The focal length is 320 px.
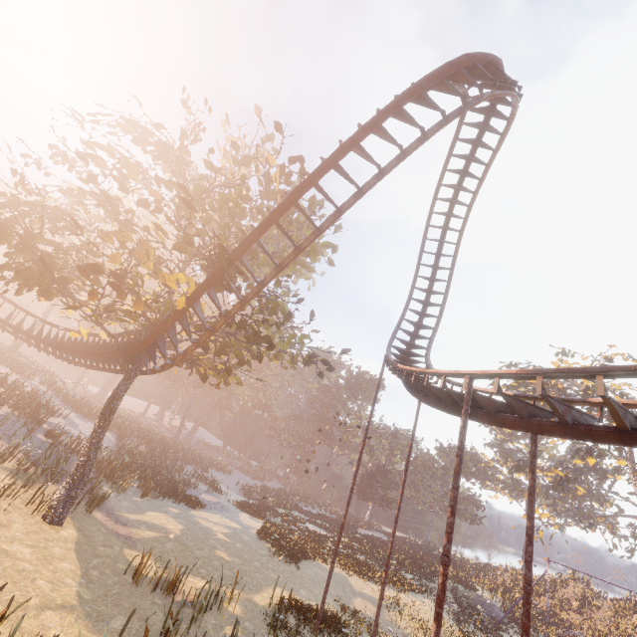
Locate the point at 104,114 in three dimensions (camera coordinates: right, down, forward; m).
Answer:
(-9.12, -8.66, 13.55)

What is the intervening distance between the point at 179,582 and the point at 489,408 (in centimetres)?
1273

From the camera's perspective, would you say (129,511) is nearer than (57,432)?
Yes

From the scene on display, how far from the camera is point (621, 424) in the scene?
18.8 ft

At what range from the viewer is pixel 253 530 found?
77.8 ft

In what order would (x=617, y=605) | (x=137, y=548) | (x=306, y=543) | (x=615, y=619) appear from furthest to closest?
(x=617, y=605) → (x=615, y=619) → (x=306, y=543) → (x=137, y=548)

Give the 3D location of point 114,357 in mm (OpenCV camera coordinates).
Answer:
(-10724, 2071, 16781)

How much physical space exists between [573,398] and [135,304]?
45.1ft

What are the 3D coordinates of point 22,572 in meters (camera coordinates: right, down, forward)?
(-8.42, 7.23, 9.05)

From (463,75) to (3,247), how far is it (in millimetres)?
82253

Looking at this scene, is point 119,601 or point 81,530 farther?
point 81,530

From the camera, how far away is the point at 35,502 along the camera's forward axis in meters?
12.9

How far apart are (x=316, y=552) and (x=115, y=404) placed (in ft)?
58.1

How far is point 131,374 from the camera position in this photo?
1481 centimetres

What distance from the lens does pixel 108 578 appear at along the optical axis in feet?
35.8

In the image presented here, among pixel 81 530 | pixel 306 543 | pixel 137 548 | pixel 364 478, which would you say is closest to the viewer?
pixel 81 530

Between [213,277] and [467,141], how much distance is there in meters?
14.8

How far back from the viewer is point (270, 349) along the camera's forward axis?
1446cm

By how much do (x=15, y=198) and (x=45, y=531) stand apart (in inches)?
498

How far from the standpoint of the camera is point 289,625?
12.1 m

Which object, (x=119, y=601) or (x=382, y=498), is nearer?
(x=119, y=601)

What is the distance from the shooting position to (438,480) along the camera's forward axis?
2483 inches

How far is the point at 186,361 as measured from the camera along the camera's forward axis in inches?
714
